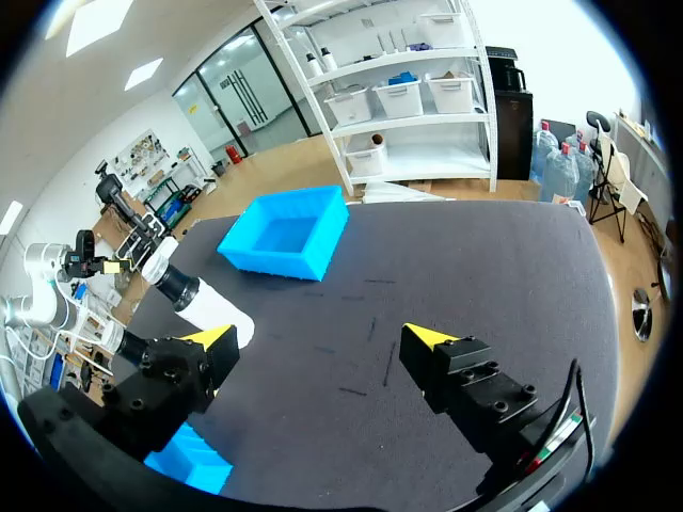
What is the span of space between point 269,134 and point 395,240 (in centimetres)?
398.6

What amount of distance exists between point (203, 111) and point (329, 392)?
5.069 meters

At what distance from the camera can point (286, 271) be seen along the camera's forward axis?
38.3 centimetres

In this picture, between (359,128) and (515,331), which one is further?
(359,128)

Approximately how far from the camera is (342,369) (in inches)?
10.15

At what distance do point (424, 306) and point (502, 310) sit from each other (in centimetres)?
10.9

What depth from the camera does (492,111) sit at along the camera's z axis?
2.650 feet

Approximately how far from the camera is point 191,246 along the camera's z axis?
674 mm

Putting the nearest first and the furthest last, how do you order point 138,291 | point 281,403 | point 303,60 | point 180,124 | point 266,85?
point 281,403 → point 303,60 → point 138,291 → point 266,85 → point 180,124

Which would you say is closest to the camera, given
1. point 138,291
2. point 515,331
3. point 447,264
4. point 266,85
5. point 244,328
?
point 515,331

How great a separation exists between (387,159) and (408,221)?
1393 mm

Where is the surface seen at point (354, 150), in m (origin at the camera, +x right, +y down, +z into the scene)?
(0.182, -0.710, 1.504)

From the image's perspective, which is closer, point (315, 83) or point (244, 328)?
point (244, 328)

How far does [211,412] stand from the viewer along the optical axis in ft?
0.854

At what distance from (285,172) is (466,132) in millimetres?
2129

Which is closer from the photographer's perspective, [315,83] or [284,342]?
[284,342]

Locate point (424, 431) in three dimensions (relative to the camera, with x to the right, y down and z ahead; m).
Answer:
(0.102, 0.196, 0.167)

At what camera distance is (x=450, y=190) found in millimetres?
1338

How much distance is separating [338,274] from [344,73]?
1251 millimetres

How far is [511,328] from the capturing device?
0.645ft

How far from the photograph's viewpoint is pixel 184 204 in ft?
11.478

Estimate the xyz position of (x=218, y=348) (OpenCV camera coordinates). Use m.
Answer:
(-0.049, 0.044, 0.085)

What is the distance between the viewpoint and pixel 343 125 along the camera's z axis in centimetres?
132.8
